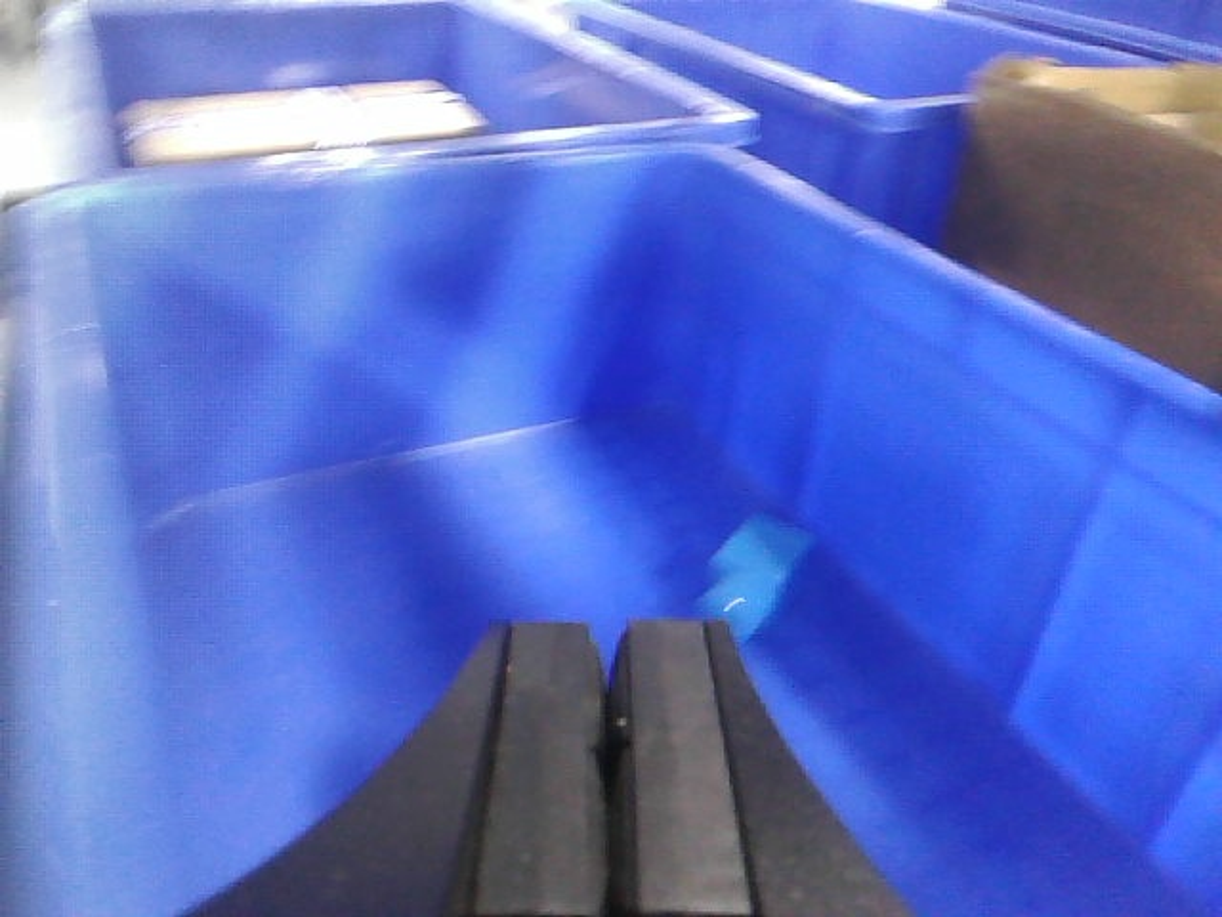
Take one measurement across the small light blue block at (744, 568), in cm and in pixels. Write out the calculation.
Physical span ≈ 3.6 cm
Edge pixels: (716, 552), (785, 593)
Span in pixels = √((785 - 716)² + (593 - 552)²) = 80 px
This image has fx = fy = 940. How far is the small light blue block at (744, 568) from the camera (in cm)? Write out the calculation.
Distance from the camera = focal length · physical span / span in pixels = 940 · 3.6 / 80 = 42.3 cm
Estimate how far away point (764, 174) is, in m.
0.46
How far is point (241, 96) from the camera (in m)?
0.81
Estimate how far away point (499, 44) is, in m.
0.77
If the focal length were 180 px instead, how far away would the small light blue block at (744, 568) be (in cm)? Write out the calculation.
Distance from the camera = focal length · physical span / span in pixels = 180 · 3.6 / 80 = 8.1 cm
